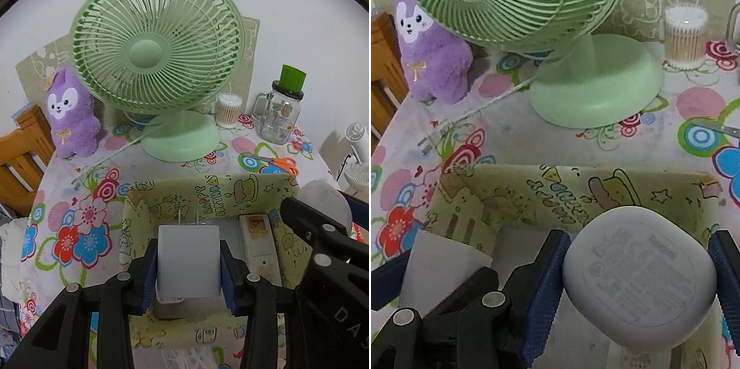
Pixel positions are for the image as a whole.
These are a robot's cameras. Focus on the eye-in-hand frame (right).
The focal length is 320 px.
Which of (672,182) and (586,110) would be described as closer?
(672,182)

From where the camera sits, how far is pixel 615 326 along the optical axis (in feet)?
0.302

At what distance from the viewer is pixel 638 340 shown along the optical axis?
89 millimetres

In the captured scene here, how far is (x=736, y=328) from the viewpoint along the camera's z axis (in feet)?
0.240

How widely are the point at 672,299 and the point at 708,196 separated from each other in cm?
10.3

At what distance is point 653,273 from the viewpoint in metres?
0.095

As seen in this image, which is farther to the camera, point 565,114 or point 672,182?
point 565,114

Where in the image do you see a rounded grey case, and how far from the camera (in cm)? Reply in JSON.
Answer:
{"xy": [639, 284], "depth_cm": 9.4}

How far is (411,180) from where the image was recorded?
397 millimetres

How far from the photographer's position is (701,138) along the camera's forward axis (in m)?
0.305

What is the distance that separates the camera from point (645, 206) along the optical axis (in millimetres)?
209

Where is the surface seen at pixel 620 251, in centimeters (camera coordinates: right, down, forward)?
(2.1, 2.2, 10.1)

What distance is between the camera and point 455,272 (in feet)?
0.478

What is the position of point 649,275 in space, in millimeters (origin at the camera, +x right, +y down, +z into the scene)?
(29, 29, 95)

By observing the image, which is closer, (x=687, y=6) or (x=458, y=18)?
(x=458, y=18)

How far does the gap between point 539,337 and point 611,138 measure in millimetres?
279

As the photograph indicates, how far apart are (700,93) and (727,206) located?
0.154m

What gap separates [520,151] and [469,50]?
0.605ft
